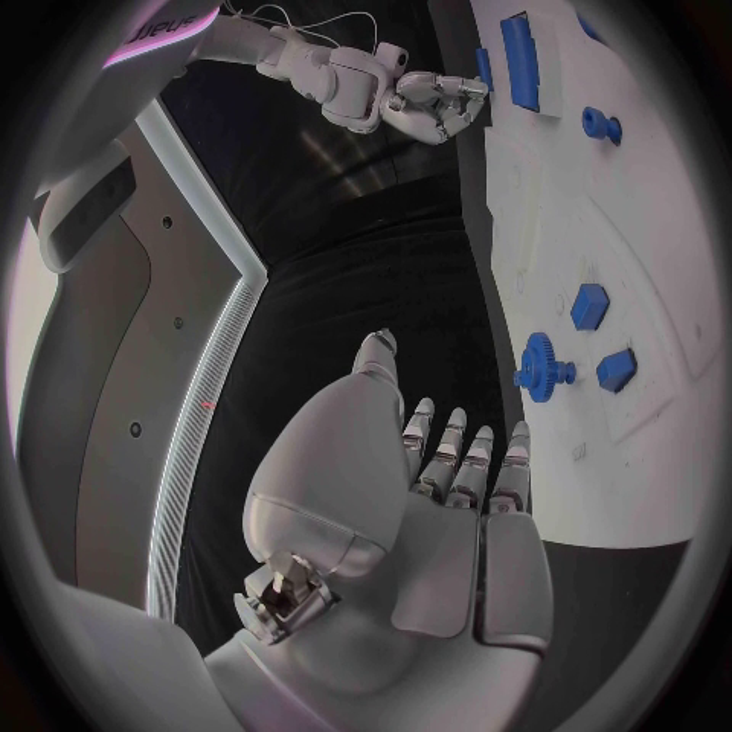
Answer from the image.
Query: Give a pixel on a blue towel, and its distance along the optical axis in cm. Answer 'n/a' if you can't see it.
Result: n/a
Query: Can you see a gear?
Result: Yes
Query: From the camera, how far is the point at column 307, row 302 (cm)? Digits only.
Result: 112.2
